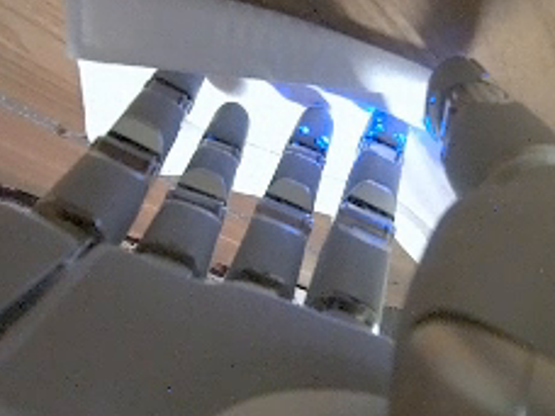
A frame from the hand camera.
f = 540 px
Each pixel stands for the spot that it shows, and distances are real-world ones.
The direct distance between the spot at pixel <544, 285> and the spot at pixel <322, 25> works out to 82 millimetres.
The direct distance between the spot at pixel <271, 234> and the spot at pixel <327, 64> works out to 38 millimetres.
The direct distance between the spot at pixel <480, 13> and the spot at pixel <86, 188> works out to 81 millimetres.
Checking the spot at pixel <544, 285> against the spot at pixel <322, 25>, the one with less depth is the spot at pixel <544, 285>.
